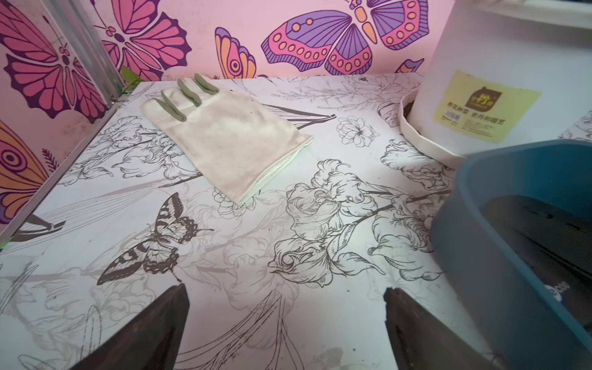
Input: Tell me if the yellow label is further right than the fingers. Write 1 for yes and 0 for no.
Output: 1
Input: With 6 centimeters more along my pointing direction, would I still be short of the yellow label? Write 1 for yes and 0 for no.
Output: 1
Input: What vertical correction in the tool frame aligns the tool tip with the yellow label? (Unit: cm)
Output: up by 6.0
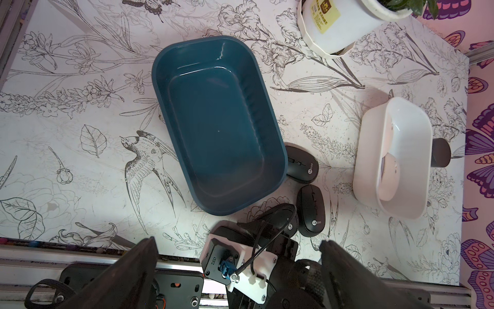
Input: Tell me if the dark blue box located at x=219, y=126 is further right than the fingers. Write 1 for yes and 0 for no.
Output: 0
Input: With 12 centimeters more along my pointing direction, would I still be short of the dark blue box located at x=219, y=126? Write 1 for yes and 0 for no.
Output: 1
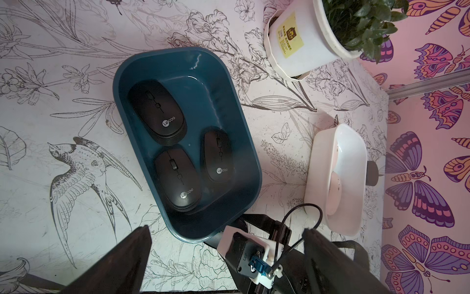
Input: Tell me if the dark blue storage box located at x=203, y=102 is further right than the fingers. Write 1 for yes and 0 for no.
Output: 0
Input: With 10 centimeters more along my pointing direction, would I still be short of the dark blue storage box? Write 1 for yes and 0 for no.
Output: 1
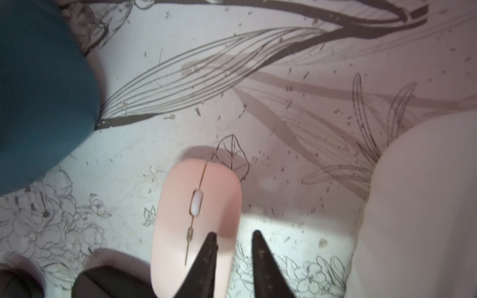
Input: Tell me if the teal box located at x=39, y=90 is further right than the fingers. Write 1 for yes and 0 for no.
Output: 0
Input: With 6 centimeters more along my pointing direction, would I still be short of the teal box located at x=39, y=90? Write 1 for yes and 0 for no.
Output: 0
